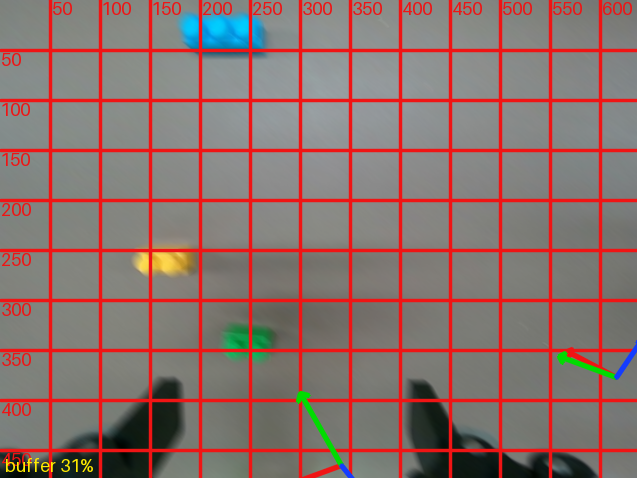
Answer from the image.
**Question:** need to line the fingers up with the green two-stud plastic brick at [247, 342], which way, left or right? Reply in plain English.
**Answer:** I'd say left.

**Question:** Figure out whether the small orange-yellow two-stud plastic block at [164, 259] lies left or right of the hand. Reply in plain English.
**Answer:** My answer: left.

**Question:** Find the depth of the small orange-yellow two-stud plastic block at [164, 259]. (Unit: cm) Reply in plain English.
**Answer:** About 52.2cm from the camera.

